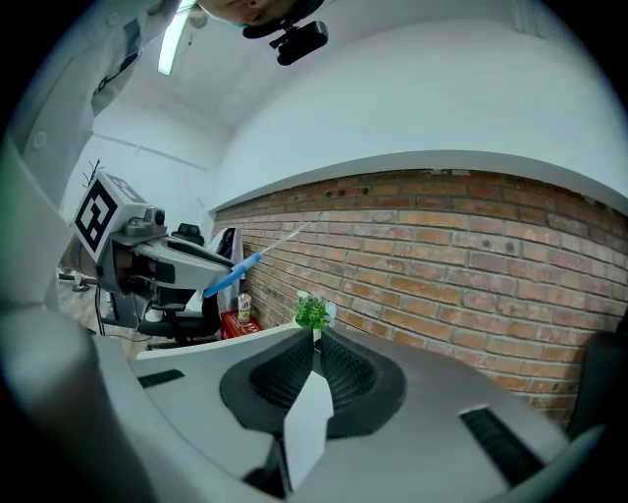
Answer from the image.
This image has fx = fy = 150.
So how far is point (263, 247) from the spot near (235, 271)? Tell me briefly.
The distance is about 94.8 cm.
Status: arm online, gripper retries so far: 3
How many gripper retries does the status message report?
The status message reports 3 gripper retries.
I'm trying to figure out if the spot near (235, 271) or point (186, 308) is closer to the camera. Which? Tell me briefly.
the spot near (235, 271)
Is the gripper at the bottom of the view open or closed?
It looks closed.
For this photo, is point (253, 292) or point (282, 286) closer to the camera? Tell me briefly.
Closer: point (282, 286)
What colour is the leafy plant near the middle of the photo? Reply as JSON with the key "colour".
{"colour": "green"}
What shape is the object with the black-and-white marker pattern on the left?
It is shaped like a cube.
